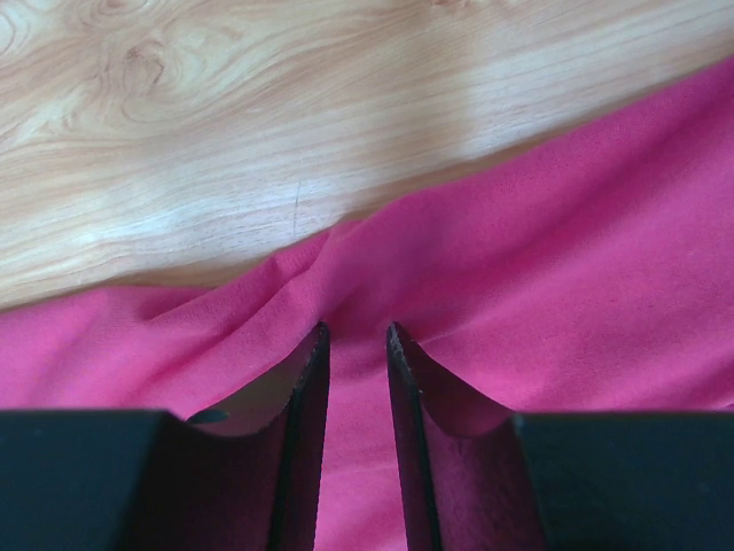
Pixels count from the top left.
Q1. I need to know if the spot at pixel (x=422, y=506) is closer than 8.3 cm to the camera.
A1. Yes.

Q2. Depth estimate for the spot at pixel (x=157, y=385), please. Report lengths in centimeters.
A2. About 17.0 cm.

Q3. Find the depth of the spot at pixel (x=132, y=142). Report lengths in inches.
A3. About 5.6 in.

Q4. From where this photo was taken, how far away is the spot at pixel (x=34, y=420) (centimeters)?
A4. About 3.4 cm.

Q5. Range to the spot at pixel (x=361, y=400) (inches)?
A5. About 6.6 in.

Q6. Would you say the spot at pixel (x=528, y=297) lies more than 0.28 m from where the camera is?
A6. No.

